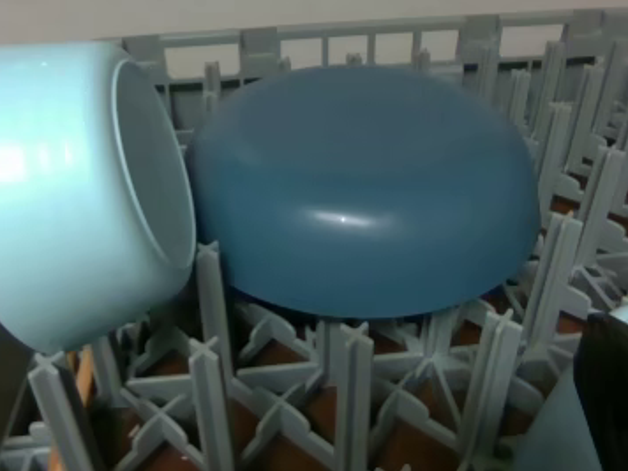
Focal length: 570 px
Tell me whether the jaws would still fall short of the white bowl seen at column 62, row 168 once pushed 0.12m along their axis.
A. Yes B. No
B.
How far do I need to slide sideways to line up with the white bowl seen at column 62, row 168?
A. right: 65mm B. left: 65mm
B.
